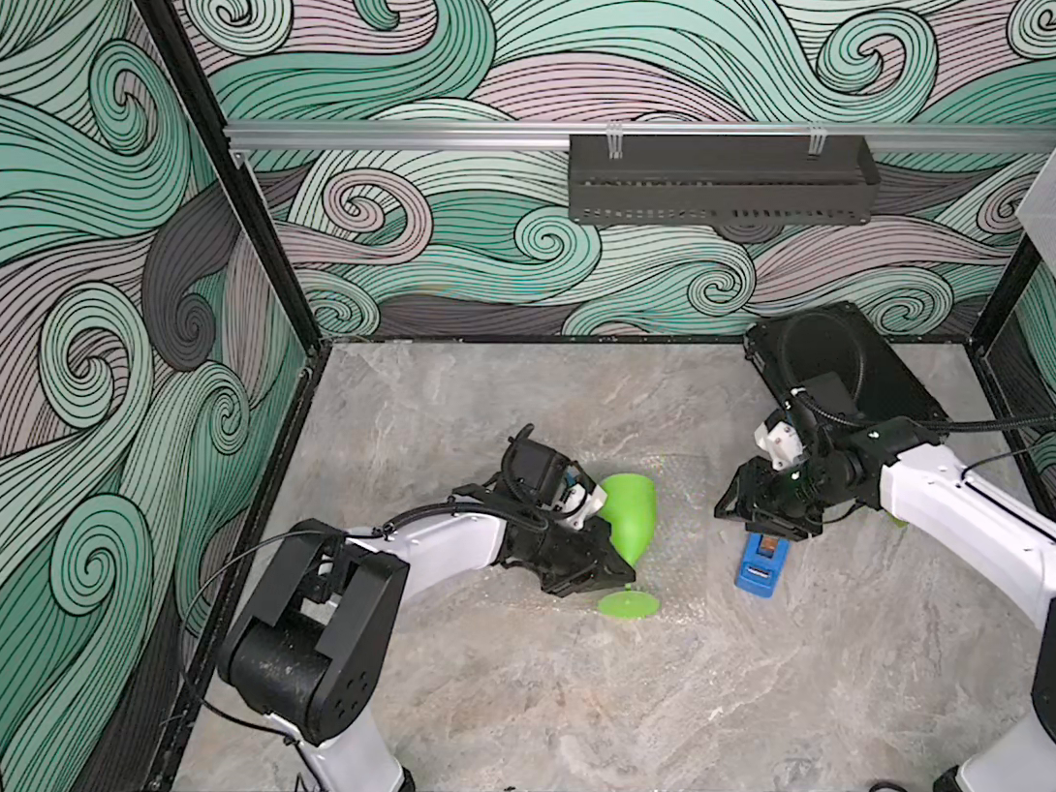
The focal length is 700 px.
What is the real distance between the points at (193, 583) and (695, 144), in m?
0.900
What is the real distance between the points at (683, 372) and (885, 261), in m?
0.382
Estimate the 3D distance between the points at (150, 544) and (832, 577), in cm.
86.6
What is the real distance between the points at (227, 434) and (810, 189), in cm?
90.4
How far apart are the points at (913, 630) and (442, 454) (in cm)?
71.0
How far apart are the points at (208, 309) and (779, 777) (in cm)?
95.0
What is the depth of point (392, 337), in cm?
127.6
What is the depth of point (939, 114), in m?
0.968
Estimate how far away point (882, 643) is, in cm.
89.4
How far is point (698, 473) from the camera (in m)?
1.050
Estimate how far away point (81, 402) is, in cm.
74.5
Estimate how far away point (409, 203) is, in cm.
108.5
